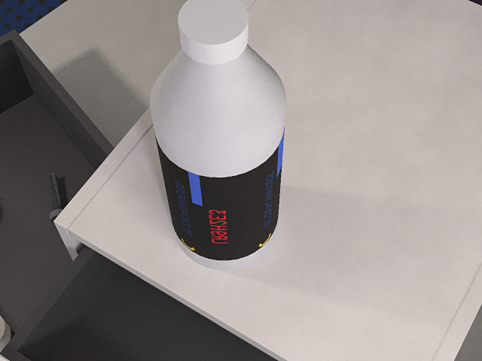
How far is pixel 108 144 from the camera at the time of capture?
871 mm

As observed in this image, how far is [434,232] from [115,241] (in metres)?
0.20

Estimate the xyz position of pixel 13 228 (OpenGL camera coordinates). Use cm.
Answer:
(-28.7, -6.0, -94.8)

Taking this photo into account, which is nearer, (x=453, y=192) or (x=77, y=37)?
(x=453, y=192)

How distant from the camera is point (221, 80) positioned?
33.3 centimetres

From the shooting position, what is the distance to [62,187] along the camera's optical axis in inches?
38.46

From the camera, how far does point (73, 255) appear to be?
52.6 cm

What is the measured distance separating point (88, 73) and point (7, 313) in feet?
1.21

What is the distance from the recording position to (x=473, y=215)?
0.49 meters

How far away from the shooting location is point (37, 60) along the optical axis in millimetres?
935

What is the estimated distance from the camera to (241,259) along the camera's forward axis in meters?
0.46

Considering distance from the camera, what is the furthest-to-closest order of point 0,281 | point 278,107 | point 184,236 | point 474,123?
point 0,281 > point 474,123 > point 184,236 > point 278,107

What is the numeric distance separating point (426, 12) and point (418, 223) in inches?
7.24

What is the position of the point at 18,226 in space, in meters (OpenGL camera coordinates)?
(-0.282, -0.059, -0.949)

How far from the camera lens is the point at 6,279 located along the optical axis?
35.92 inches

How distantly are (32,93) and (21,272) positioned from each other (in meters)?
0.27

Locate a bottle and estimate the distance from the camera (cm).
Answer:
(220, 138), 34.8 cm
